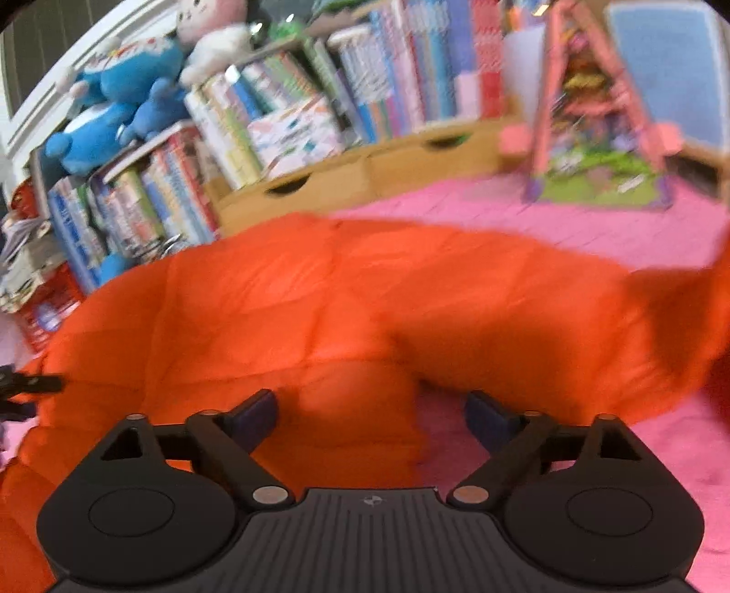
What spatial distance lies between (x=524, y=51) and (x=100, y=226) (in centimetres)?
75.5

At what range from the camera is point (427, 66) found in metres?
0.40

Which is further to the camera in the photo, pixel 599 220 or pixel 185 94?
pixel 185 94

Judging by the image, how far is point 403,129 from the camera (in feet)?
1.44

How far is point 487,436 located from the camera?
4.21 inches

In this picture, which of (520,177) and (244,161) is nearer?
(520,177)

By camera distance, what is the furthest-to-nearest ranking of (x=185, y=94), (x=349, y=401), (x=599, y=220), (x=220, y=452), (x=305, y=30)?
(x=185, y=94) → (x=305, y=30) → (x=599, y=220) → (x=349, y=401) → (x=220, y=452)

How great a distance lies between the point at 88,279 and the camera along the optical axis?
20.01 inches

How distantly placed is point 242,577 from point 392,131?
50.6 centimetres

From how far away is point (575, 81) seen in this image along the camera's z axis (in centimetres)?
23.4

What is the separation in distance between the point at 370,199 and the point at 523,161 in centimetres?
23.1

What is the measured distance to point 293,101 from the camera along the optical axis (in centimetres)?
45.4

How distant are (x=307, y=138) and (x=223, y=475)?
1.519ft

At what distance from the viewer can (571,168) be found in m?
0.29

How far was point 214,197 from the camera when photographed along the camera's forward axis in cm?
47.8

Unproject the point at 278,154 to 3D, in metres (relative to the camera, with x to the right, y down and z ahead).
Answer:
(-0.133, -0.226, 0.435)

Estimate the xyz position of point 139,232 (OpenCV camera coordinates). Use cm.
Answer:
(-42.9, -15.0, 51.3)

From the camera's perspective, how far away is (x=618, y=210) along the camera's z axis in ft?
0.88

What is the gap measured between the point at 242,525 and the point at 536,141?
38.2 cm

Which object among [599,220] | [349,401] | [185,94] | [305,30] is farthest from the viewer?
[185,94]

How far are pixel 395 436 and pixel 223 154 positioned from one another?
0.55 m

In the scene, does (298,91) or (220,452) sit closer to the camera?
(220,452)

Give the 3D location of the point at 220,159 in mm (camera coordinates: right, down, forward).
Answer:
(-257, -261, 496)
